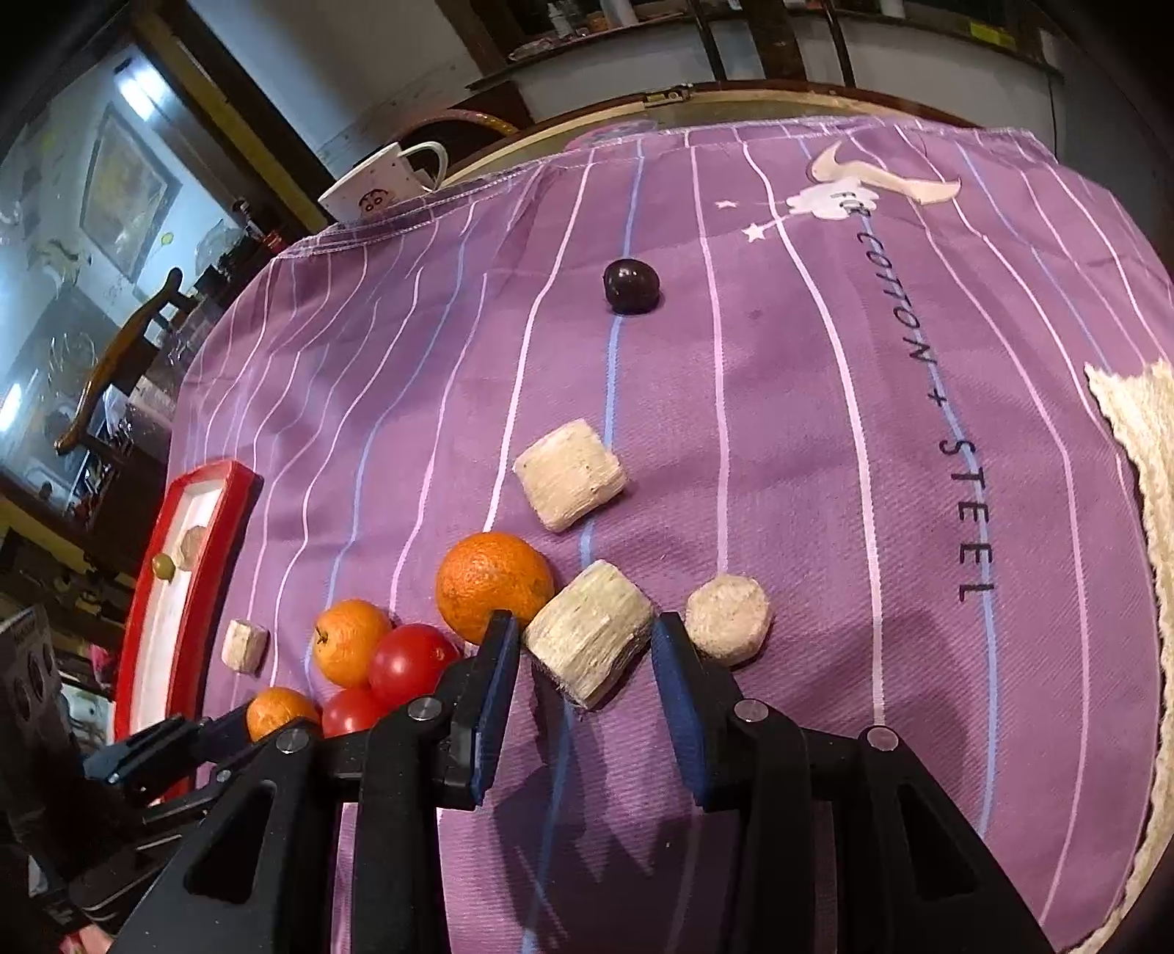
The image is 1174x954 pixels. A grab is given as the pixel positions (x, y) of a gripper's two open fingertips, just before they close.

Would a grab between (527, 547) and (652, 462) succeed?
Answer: No

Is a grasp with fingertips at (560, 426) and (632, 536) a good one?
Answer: Yes

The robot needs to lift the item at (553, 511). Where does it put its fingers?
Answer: [[548, 422], [616, 569]]

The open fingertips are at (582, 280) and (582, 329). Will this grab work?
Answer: No

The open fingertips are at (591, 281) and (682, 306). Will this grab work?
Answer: Yes

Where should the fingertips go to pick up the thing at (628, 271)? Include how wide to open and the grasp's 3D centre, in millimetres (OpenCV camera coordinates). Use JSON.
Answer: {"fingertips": [[567, 310], [702, 275]], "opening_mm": 67, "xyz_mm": [25, -100, 192]}

